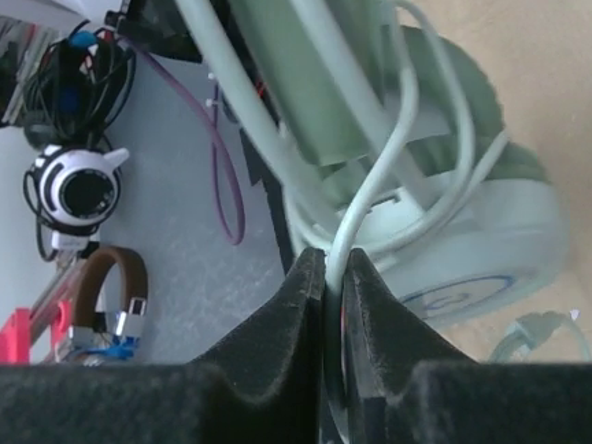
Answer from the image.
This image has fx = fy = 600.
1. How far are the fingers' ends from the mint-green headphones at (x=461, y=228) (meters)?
about 0.042 meters
